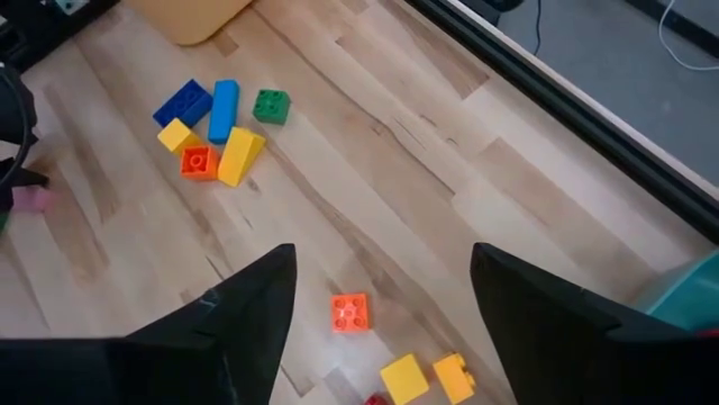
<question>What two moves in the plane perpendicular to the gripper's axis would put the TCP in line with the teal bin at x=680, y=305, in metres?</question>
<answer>0.253 right, 0.129 down</answer>
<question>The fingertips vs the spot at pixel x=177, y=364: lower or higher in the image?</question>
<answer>higher</answer>
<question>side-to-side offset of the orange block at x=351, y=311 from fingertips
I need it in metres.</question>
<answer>0.017 left</answer>
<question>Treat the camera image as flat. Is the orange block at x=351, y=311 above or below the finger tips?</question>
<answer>below</answer>
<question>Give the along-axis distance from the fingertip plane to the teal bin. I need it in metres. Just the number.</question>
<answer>0.152</answer>
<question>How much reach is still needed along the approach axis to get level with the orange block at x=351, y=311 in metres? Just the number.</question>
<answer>0.173</answer>
